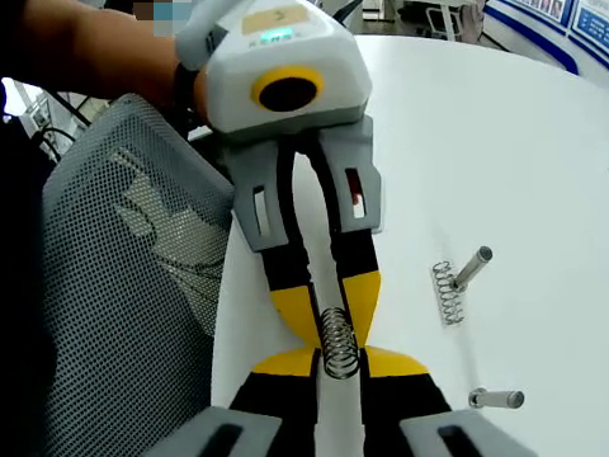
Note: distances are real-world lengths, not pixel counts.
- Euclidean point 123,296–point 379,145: 0.302 metres
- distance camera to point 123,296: 0.170 metres
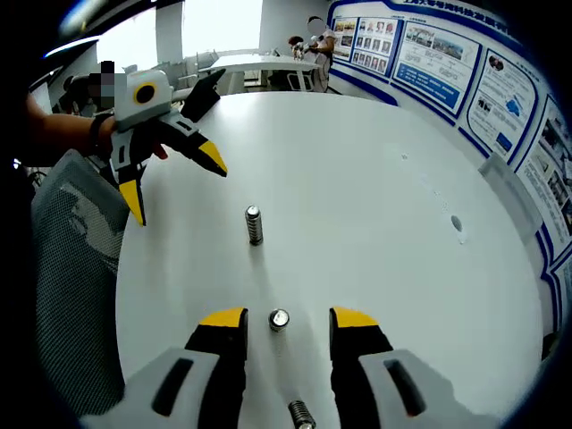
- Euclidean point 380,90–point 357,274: 3.013 metres
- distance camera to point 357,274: 0.207 metres
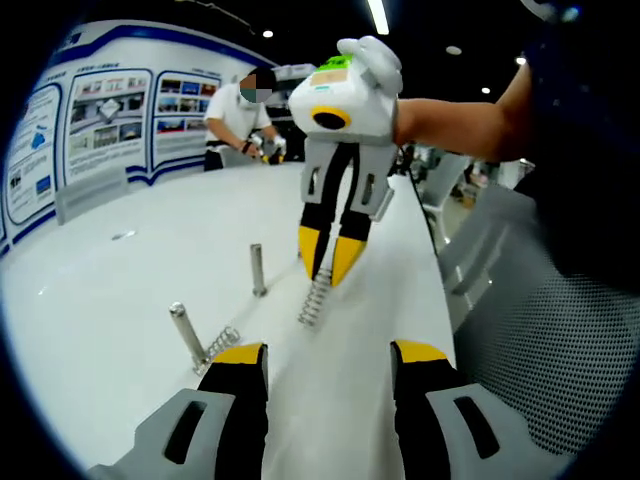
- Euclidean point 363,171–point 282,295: 0.149 metres
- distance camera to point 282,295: 0.221 metres
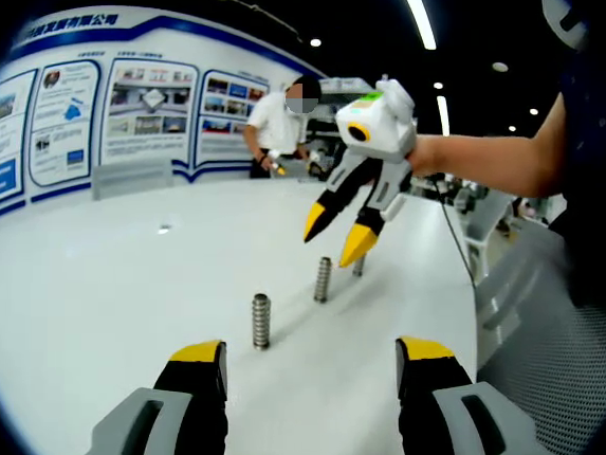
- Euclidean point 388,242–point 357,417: 0.422 metres
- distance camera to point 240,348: 0.179 metres
